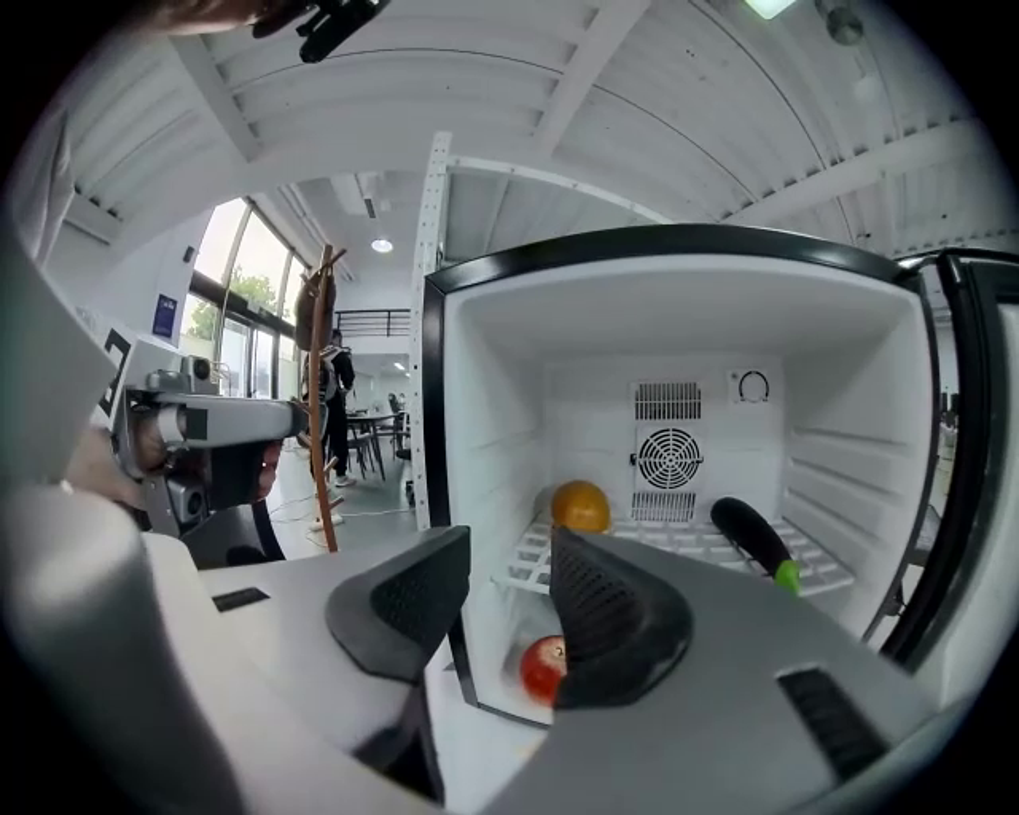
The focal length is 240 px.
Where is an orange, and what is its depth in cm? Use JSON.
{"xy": [581, 506], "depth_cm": 24.8}
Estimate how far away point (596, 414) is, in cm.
32.0
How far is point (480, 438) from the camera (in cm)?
18.8
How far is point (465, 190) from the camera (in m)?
0.606
